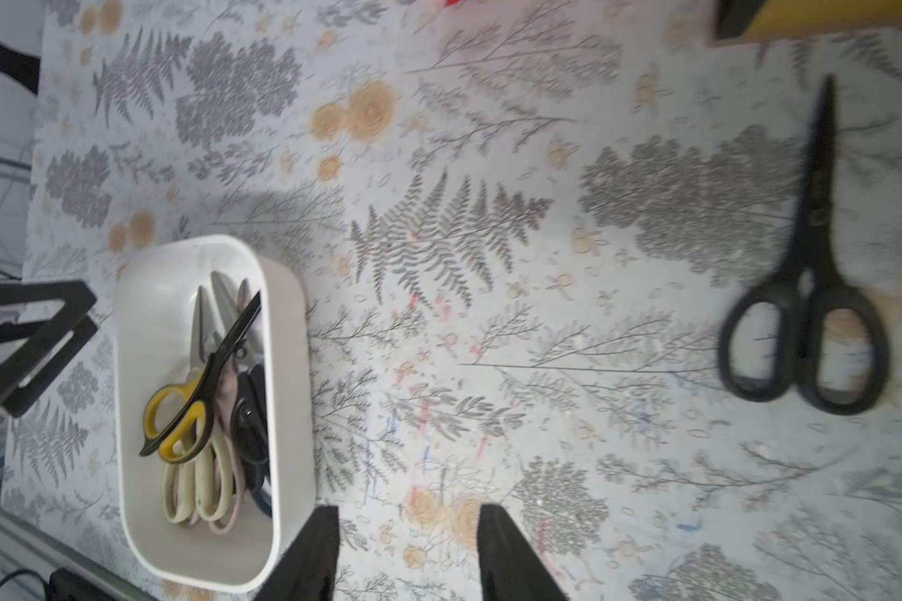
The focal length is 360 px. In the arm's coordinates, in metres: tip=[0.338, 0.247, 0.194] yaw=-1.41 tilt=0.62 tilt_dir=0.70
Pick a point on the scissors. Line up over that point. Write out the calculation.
Scissors: at (810, 255)
Going straight down, the gripper lands at: (493, 411)
Gap right in the image: about 0.175 m
Gap up in the image: about 0.093 m
Image right, in the arm's axes = (cos(yaw), sin(yaw)) = (cos(-1.41), sin(-1.41)) = (0.160, -0.987)
Image up, in the arm's axes = (-sin(yaw), cos(yaw)) = (0.987, 0.160)
Move = gap right * image right + gap up * image up = 0.175 * (0.160, -0.987) + 0.093 * (0.987, 0.160) = (0.120, -0.158) m
New position = tip + move = (0.338, 0.247) + (0.120, -0.158) = (0.458, 0.089) m
Length of the move = sqrt(0.120^2 + (-0.158)^2) = 0.198 m
Lined up to begin with (within 0.02 m)? 0.198 >= 0.02, so no
